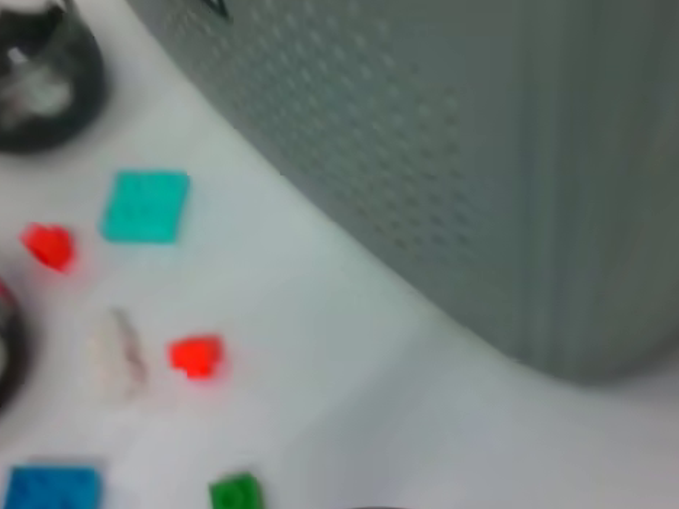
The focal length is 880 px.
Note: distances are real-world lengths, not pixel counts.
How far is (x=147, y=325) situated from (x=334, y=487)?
0.10 metres

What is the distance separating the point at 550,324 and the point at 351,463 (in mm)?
88

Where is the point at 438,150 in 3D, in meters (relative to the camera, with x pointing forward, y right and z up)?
(0.228, 0.026, 0.027)

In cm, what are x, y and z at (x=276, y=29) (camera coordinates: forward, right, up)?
(25.5, -1.8, 6.5)

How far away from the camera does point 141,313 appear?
0.35 meters

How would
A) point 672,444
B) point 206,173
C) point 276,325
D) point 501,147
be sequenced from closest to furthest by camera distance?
point 501,147 → point 672,444 → point 276,325 → point 206,173

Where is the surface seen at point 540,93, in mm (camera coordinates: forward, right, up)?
(181, 41, 33)

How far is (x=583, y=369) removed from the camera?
281 mm

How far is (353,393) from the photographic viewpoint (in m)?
0.32

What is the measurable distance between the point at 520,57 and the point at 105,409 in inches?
8.67

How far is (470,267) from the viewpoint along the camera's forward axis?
26.7 cm

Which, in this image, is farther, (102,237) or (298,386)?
(102,237)

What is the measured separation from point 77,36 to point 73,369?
144 millimetres

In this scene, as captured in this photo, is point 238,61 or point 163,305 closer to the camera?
point 238,61

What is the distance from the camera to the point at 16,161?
0.41 metres

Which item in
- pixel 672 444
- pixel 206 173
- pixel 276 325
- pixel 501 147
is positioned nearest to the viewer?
pixel 501 147

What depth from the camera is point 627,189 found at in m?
0.20

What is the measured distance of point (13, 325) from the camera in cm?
33.7

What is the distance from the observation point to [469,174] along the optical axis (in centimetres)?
22.4

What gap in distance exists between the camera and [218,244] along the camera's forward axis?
0.36 m

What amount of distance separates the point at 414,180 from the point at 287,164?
99mm

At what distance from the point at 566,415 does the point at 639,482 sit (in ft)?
0.10

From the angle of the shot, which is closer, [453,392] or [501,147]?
[501,147]
